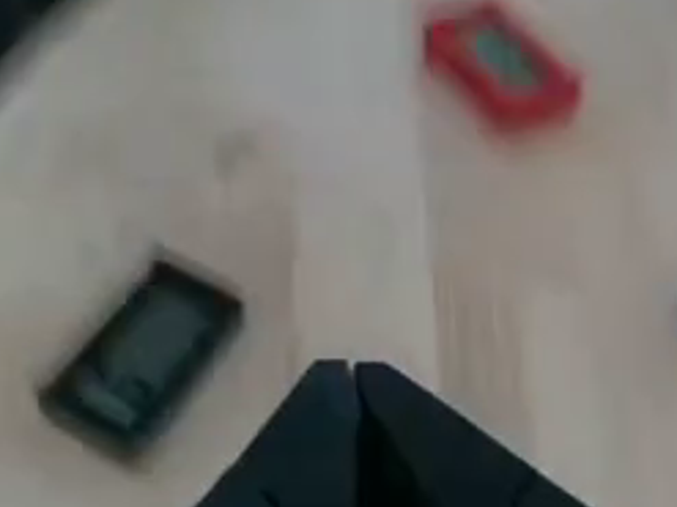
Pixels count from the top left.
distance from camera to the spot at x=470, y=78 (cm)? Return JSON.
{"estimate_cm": 35.3}
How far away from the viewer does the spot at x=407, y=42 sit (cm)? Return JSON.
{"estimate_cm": 38.0}
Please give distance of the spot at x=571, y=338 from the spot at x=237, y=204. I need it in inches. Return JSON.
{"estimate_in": 4.8}
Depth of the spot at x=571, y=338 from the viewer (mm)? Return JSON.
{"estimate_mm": 289}
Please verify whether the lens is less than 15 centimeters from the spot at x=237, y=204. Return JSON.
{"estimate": false}
